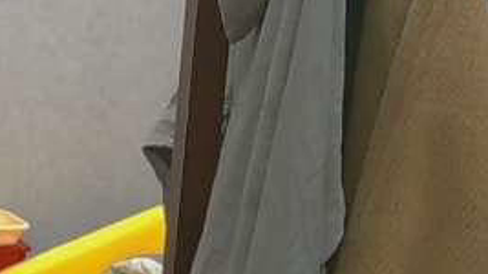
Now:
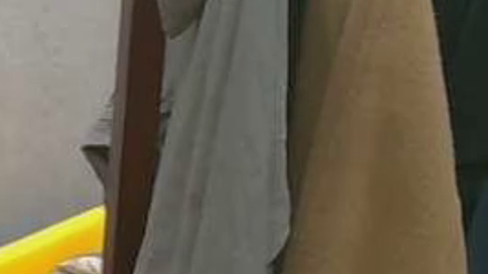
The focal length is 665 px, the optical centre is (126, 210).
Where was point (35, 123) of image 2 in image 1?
[90, 125]
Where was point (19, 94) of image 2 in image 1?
[74, 96]
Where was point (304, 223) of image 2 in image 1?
[359, 226]
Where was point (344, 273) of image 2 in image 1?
out of view
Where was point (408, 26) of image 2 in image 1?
[467, 32]
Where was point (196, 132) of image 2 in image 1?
[253, 135]
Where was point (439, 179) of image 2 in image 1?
out of view
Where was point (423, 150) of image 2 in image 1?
[481, 155]
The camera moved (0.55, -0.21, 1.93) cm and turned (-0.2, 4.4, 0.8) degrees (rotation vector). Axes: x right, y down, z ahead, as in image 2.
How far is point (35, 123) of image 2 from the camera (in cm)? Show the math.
In image 1: (90, 125)
Lens distortion: small
With the camera's turn undone = (90, 125) rotated by (0.2, -4.4, -0.8) degrees = (37, 123)
Parallax in x = 37 − 35 = 2 px, too small to triangulate
Estimated depth ≈ 220.0 cm
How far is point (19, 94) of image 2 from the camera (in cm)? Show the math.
In image 1: (74, 96)
Lens distortion: small
With the camera's turn undone = (74, 96) rotated by (0.2, -4.4, -0.8) degrees = (21, 94)
Parallax in x = 21 − 19 = 2 px, too small to triangulate
Estimated depth ≈ 216.3 cm
